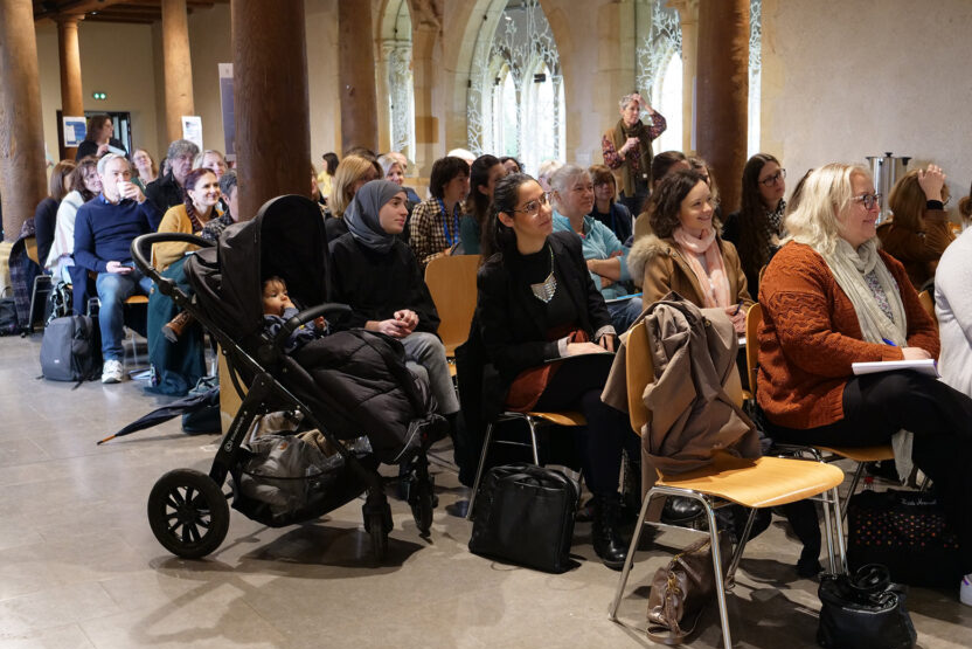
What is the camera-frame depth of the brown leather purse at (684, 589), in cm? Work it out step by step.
Opposite edges: (721, 531), (673, 645)
Physical size parallel to the image plane ~ 35.3 cm
Size in pixels = sqrt((721 - 673)**2 + (645 - 531)**2) = 124 px
Focal length ~ 1090 px
Depth = focal length * physical size / size in pixels = 1090 * 35.3 / 124 = 310.3 cm
